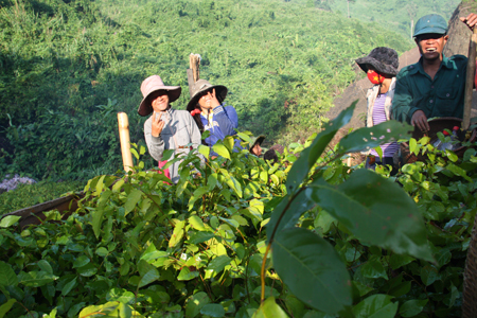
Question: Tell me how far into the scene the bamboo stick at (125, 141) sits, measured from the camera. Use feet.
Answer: 11.5 ft

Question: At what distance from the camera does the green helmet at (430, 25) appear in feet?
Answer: 10.3 ft

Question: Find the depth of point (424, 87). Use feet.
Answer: 10.6 ft

